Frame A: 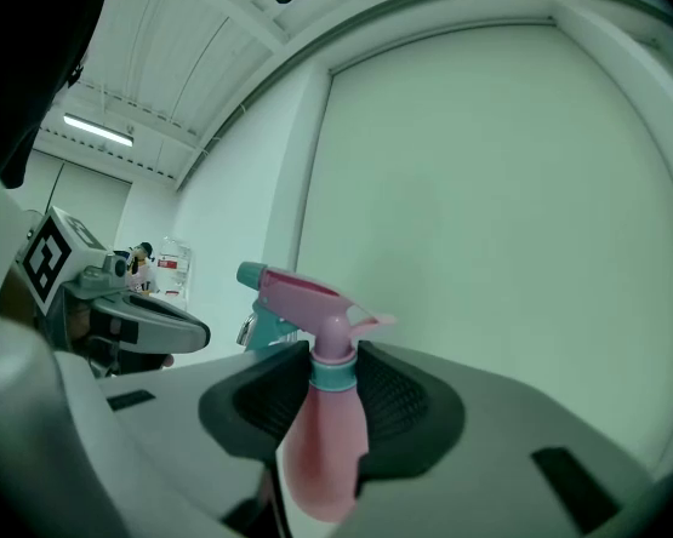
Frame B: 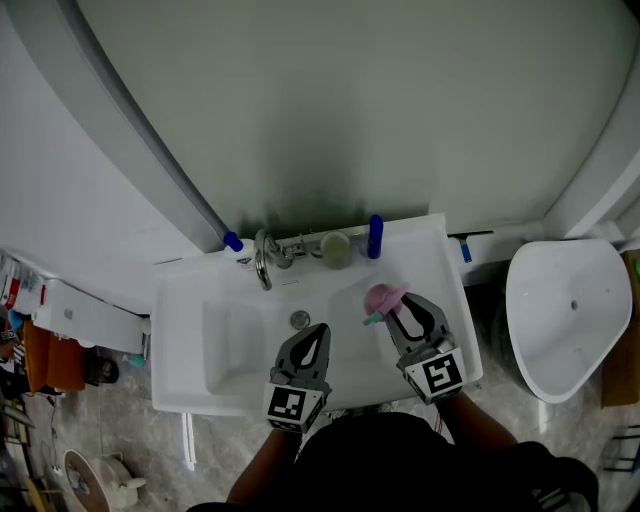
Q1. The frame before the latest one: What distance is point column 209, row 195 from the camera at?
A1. Close to 1.208 m.

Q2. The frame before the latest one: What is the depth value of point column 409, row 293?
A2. About 0.480 m from the camera.

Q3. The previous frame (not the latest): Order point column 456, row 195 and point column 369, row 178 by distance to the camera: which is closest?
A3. The nearer one is point column 456, row 195.

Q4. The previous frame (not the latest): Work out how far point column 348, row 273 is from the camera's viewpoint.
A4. Looks like 0.590 m.

